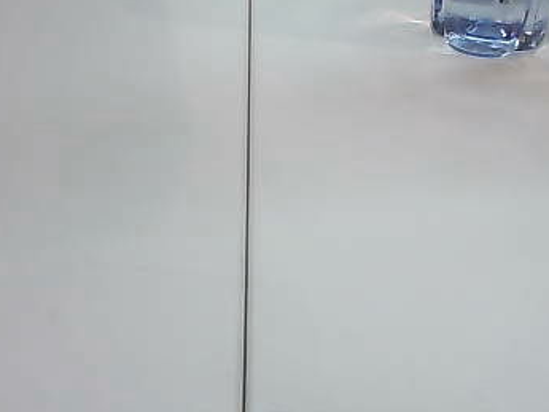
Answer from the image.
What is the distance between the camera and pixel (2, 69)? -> about 36.9 cm
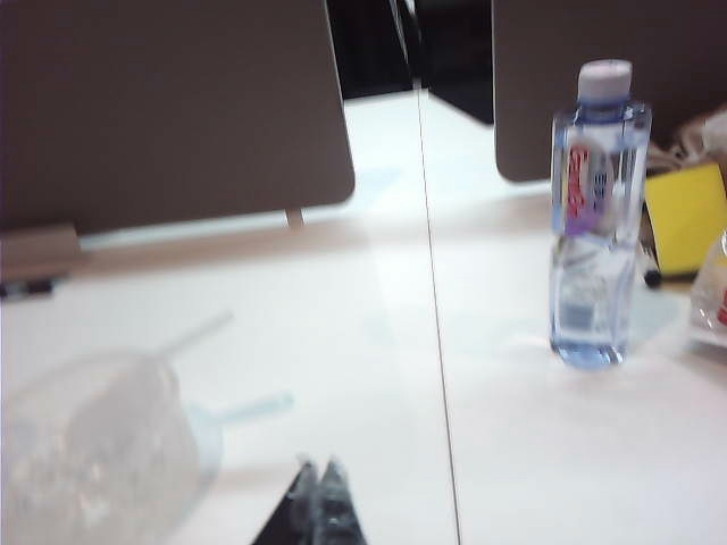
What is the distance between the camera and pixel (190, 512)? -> about 37.5 cm
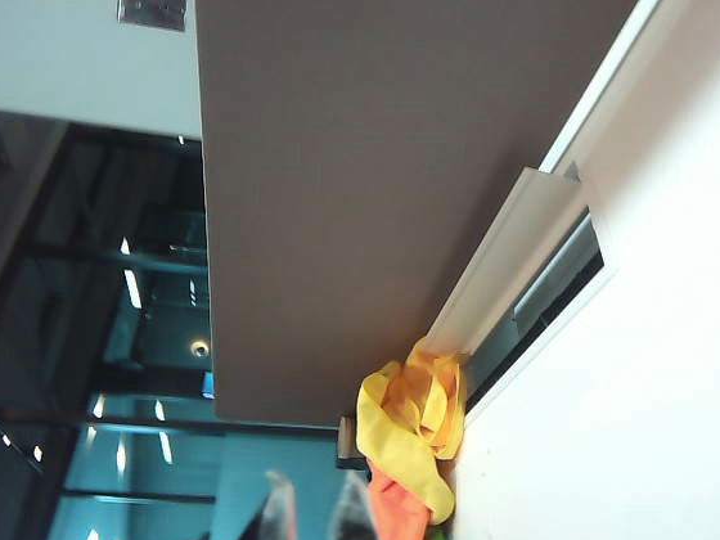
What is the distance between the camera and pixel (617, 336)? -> about 44.8 cm
